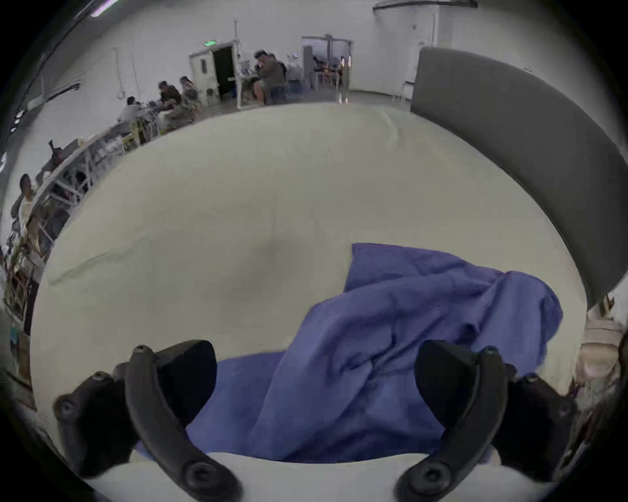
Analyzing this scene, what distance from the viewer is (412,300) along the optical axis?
16.6 cm

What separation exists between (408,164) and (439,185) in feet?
0.284

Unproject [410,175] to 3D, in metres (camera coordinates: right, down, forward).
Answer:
(0.193, -0.152, 0.323)

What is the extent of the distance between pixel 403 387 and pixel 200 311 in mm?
207

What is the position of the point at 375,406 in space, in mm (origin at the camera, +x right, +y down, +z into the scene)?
(50, 127, 113)

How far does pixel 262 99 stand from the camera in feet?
8.990

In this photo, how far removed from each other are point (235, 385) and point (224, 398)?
1.7 cm

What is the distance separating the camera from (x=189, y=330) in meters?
0.151

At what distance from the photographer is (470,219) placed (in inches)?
10.02

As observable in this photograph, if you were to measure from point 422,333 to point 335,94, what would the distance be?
650.9 centimetres

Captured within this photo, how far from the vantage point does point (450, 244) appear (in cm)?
21.9

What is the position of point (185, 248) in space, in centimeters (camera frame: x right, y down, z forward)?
(-17.4, -0.5, 21.3)

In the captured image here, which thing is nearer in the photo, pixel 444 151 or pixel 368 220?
pixel 368 220

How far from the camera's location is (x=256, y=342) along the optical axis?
150 mm

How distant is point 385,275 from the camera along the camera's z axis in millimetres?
190

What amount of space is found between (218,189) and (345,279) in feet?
0.863

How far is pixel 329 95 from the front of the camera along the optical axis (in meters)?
4.187

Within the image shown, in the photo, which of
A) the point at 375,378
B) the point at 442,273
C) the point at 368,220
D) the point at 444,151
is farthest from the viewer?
the point at 444,151

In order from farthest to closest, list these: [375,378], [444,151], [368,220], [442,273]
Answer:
[444,151] → [368,220] → [442,273] → [375,378]

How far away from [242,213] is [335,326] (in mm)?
195

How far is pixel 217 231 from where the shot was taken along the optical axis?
9.03 inches

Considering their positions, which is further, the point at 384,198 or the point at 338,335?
the point at 384,198

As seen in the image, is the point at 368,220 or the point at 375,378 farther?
the point at 368,220
